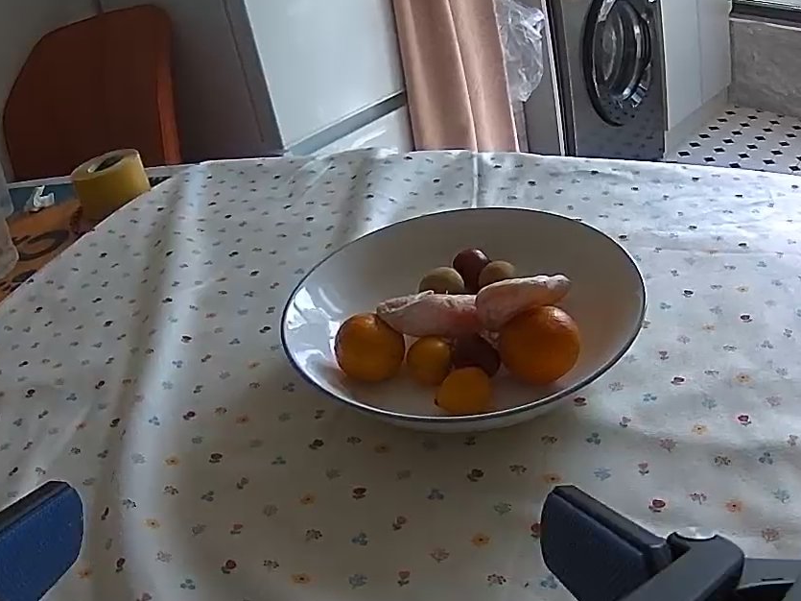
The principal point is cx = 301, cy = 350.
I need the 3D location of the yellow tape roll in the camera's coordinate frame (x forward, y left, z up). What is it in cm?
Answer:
(72.7, 20.5, 14.6)
